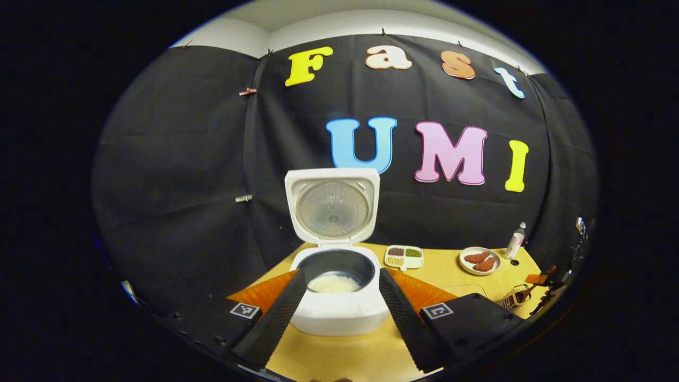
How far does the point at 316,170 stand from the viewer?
407mm

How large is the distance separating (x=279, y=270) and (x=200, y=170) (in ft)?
2.052

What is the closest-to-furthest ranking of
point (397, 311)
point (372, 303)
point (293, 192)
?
1. point (397, 311)
2. point (372, 303)
3. point (293, 192)

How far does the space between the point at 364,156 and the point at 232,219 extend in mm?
787

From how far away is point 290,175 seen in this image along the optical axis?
15.85 inches

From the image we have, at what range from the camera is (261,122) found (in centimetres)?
81.4

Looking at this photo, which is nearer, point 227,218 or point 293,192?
point 293,192

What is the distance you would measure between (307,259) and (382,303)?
26.3 centimetres

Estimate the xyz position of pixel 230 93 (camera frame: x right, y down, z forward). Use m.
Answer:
(-0.599, -0.625, 0.613)

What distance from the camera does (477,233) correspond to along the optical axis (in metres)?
0.599

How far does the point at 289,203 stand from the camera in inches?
17.00

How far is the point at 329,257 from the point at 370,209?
0.661 ft

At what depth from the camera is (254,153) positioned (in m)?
0.846

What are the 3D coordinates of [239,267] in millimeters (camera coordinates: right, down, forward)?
(-612, 504, 805)

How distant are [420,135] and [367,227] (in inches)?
19.98

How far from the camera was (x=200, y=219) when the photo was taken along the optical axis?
59.9 centimetres

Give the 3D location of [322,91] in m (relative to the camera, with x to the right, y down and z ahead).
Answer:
(-0.092, -0.588, 0.707)

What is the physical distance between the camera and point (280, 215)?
92.4 centimetres

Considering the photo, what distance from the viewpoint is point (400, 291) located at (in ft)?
0.319

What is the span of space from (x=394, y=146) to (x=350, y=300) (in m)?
0.663

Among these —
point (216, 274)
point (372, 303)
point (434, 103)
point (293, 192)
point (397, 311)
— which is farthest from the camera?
point (216, 274)

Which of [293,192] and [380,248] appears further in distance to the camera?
[380,248]

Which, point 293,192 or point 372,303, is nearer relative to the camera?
point 372,303
